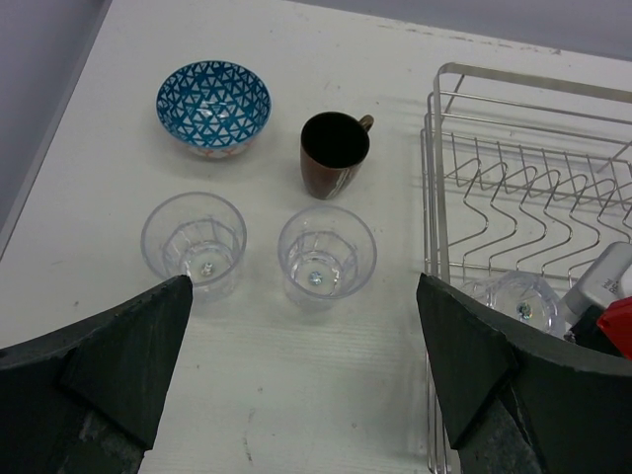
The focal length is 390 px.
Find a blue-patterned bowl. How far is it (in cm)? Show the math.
Pixel: (213, 106)
Opposite edges: (185, 143), (242, 66)
Span in the image = sqrt((242 - 185)^2 + (143 - 66)^2) = 96 px
True span: about 10.6 cm
Depth = focal length * true span / span in the image = 390 * 10.6 / 96 = 43.1 cm
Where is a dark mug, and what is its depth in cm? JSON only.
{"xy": [336, 153], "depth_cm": 41.4}
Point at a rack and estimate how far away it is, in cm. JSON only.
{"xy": [494, 178], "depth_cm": 48.0}
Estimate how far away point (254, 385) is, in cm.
35.5
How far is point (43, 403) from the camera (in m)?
0.070
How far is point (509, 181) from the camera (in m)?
0.481
